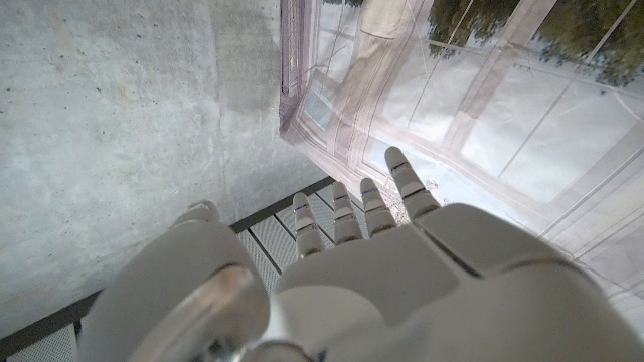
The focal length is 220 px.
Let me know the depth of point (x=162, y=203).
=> about 1020 mm
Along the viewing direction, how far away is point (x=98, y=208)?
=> about 847 mm
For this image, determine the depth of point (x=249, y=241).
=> about 1388 mm
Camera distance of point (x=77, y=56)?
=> about 605 mm
